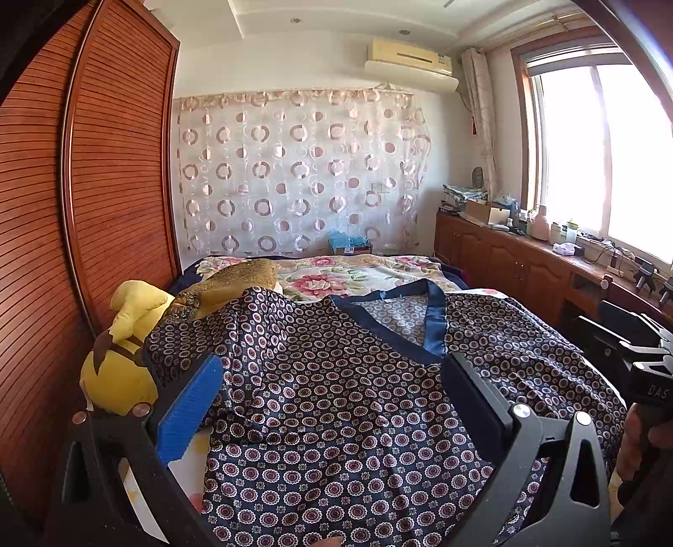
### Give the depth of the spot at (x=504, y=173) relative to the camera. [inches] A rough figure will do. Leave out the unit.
65

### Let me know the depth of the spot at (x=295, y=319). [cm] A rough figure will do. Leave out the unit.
42

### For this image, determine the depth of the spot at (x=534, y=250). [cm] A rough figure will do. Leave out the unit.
113

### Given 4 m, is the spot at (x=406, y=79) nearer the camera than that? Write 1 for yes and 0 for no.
1

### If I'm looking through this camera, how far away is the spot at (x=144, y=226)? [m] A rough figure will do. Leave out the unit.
0.87

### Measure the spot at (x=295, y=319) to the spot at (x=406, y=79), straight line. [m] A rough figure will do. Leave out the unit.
2.25

